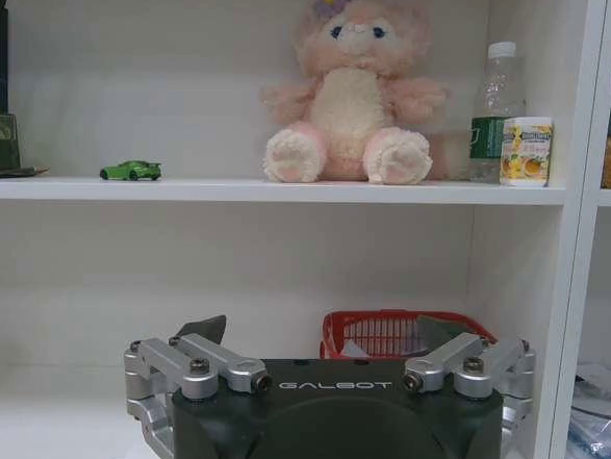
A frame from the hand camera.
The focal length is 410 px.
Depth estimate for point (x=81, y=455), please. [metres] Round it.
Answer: approx. 0.52 m
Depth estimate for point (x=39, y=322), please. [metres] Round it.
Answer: approx. 0.72 m
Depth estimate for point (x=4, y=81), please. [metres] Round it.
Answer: approx. 0.64 m
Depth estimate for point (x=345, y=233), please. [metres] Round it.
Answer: approx. 0.70 m
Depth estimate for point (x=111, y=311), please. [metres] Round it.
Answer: approx. 0.72 m
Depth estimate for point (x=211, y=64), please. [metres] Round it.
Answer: approx. 0.65 m
